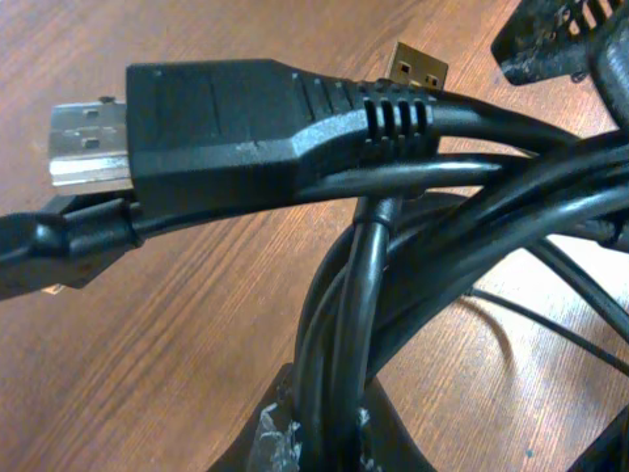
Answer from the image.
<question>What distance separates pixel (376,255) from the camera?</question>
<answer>7.9 centimeters</answer>
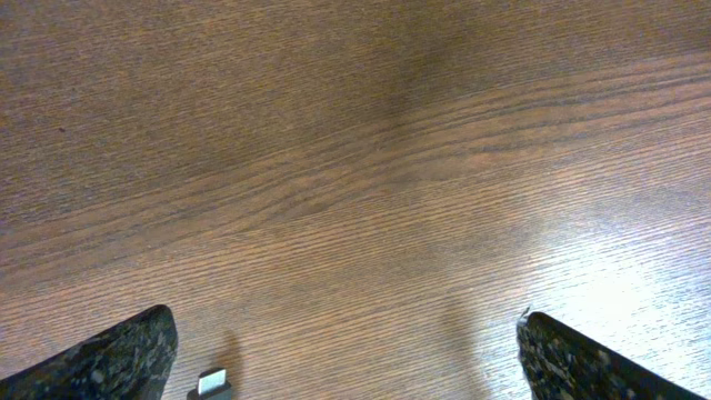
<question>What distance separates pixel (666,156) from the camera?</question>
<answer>21.9 centimeters</answer>
